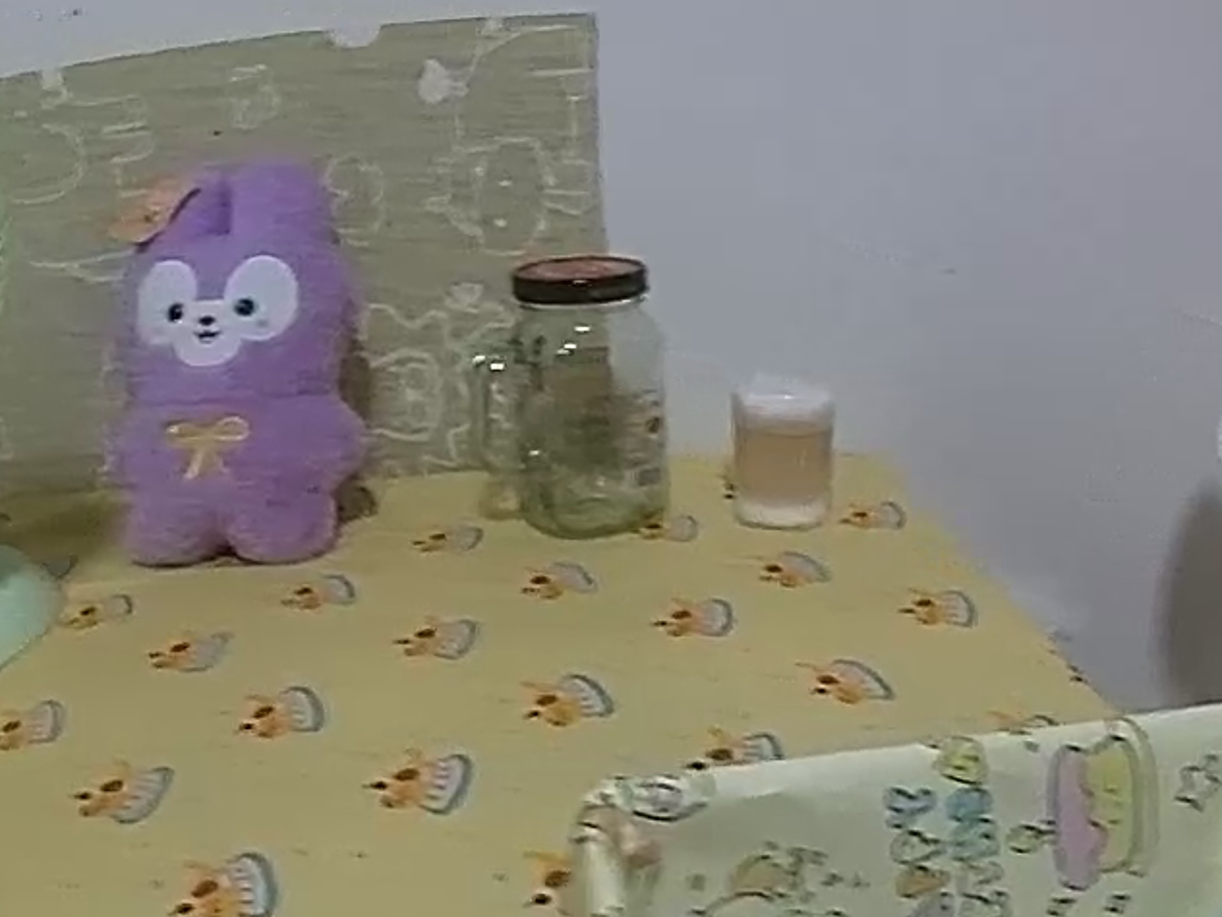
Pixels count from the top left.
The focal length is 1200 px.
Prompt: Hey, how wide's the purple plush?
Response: Roughly 12 cm.

